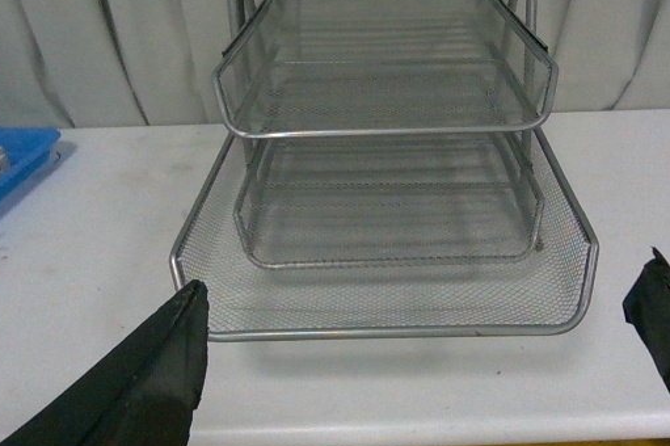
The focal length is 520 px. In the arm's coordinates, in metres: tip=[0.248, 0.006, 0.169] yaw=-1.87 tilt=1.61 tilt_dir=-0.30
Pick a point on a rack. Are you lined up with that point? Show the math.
Rack: at (384, 331)
Spot straight below the gripper: below the picture
Gap right in the picture ≈ 0.002 m
Gap up in the picture ≈ 0.149 m
Picture right, in the arm's axes = (cos(yaw), sin(yaw)) = (cos(-1.87), sin(-1.87)) = (-0.295, -0.956)
Picture up, in the arm's axes = (-sin(yaw), cos(yaw)) = (0.956, -0.295)
Move = gap right * picture right + gap up * picture up = 0.002 * (-0.295, -0.956) + 0.149 * (0.956, -0.295) = (0.142, -0.046) m
Goal = tip + move = (0.248, 0.006) + (0.142, -0.046) = (0.390, -0.040) m
Distance to move = sqrt(0.142^2 + (-0.046)^2) = 0.149 m
Lined up (within 0.02 m)? 0.149 >= 0.02, so no
